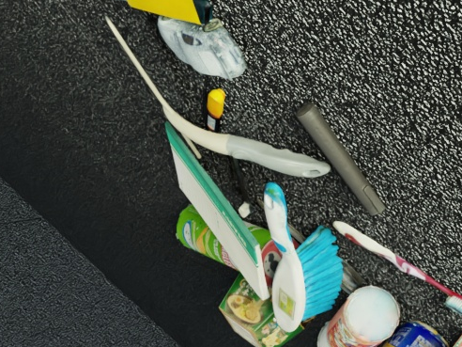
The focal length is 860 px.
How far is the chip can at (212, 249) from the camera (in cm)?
121.2
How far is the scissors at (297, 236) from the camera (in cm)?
110.1
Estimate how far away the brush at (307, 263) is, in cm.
98.5
